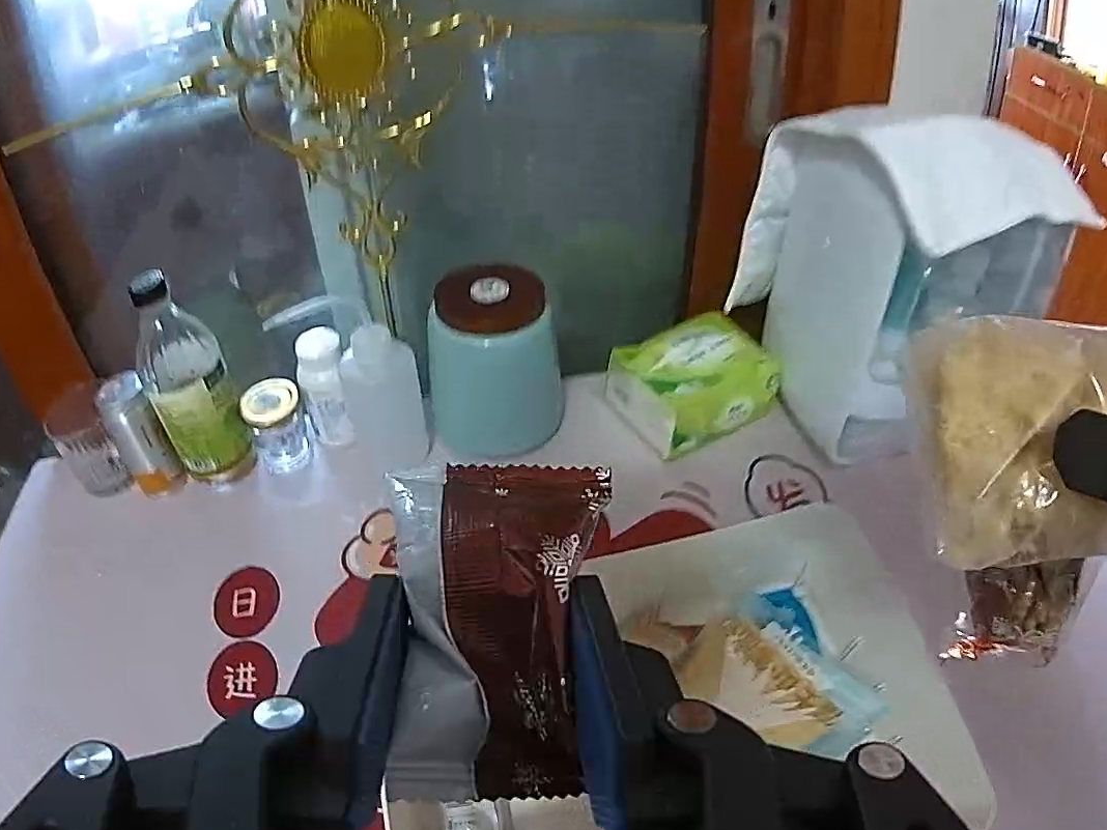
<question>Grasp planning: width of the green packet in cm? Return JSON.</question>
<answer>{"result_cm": 10.1}</answer>
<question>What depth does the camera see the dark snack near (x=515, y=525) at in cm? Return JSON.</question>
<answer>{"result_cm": 12.4}</answer>
